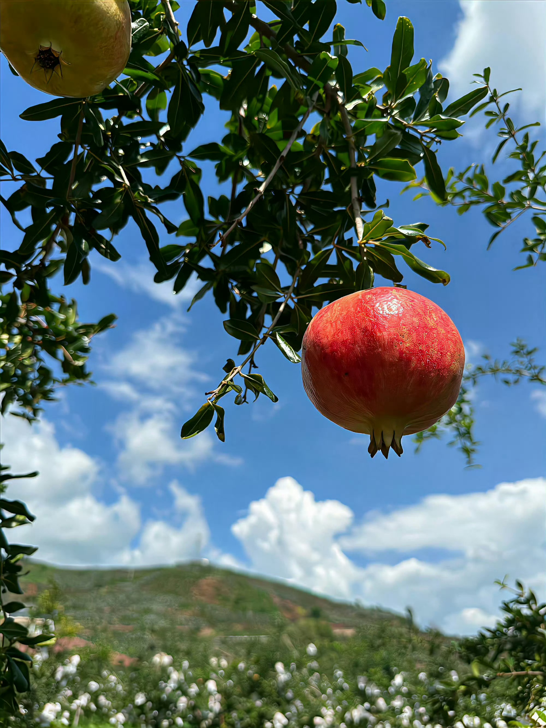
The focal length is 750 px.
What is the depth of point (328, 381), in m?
0.40
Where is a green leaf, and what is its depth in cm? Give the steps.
Position in the image: (400, 55)
Edge pixels: (392, 93), (407, 18)
Size in the image = √((407 − 392)² + (93 − 18)²) = 76 px
Actual size ≈ 5.2 cm
Depth = focal length × actual size ÷ size in the image = 750 × 5.2 ÷ 76 = 51.3 cm
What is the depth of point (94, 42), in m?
0.38
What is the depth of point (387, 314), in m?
0.39
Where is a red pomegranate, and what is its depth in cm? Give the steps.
Position in the image: (383, 365)
Edge pixels: (303, 350), (460, 378)
Size in the image = √((460 − 303)² + (378 − 350)²) = 159 px
Actual size ≈ 8.5 cm
Depth = focal length × actual size ÷ size in the image = 750 × 8.5 ÷ 159 = 40.1 cm
